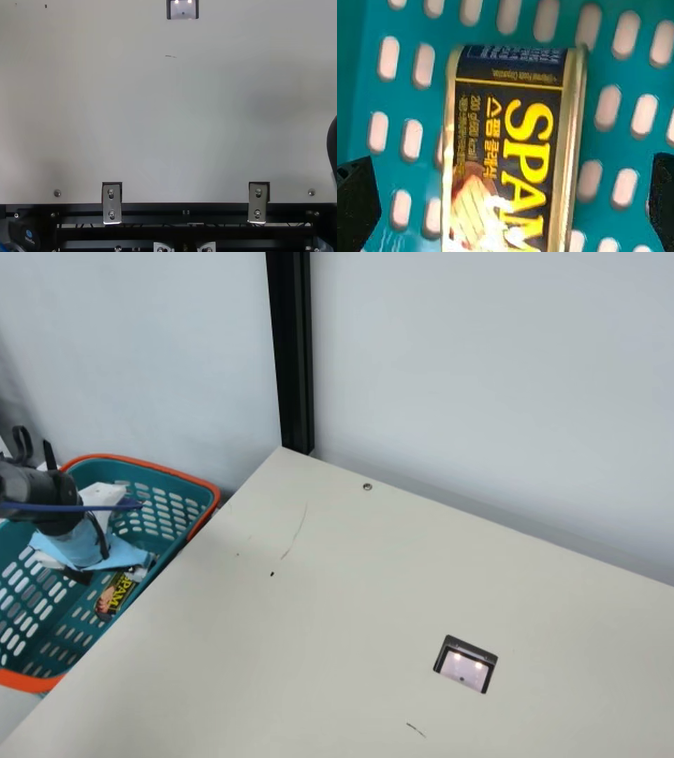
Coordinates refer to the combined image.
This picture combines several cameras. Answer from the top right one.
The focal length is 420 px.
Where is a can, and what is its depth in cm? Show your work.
Position in the image: (510, 164)
Edge pixels: (443, 158), (576, 168)
Span in pixels = √((576 − 443)² + (168 − 158)²) = 133 px
Real span ≈ 5.1 cm
Depth = focal length × real span / span in pixels = 420 × 5.1 / 133 = 16.1 cm
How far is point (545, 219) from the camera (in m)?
0.16
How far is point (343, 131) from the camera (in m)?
0.21
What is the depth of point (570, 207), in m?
0.16
